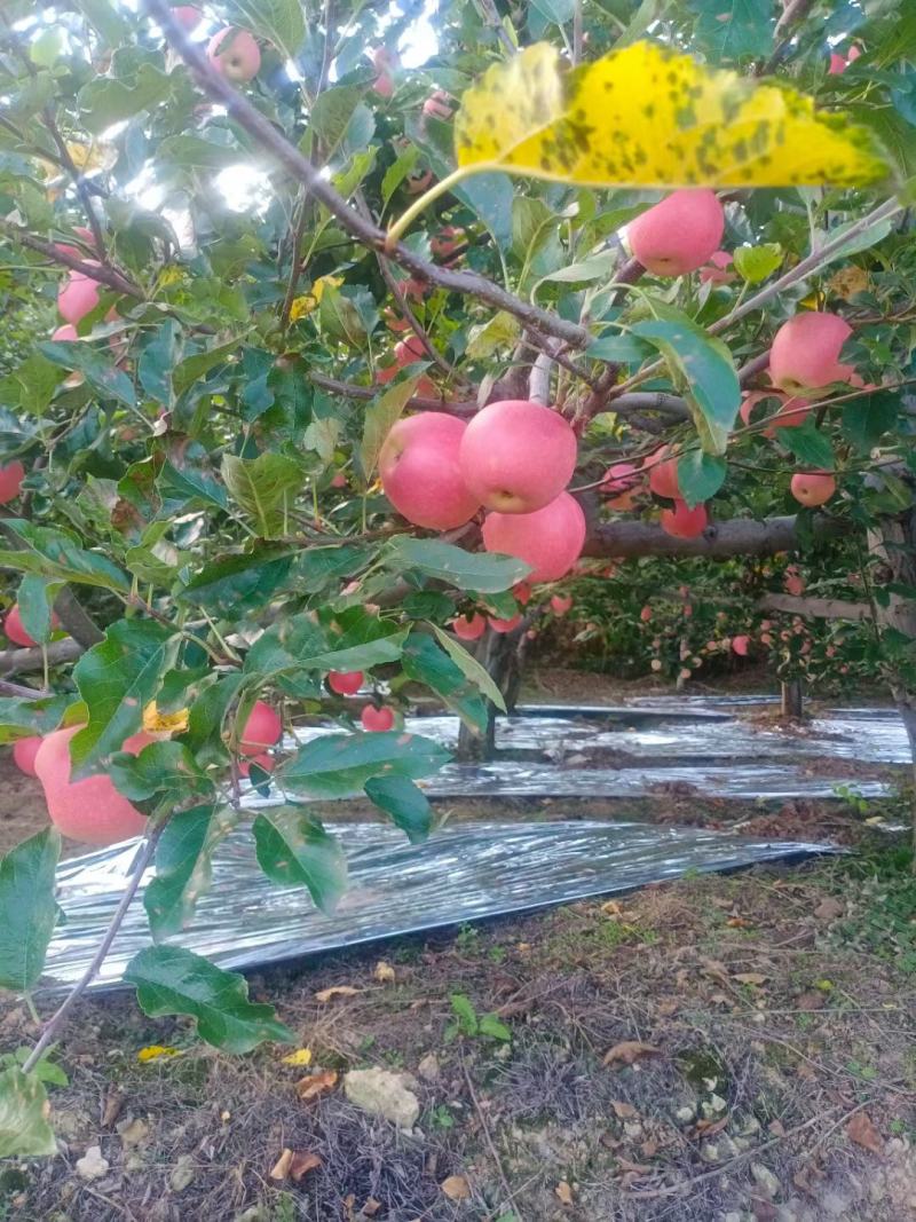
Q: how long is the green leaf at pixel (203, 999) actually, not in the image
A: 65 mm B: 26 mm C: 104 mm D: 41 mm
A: C
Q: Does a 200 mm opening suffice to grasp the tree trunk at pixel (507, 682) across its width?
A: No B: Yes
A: B
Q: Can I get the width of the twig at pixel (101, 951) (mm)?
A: 5 mm.
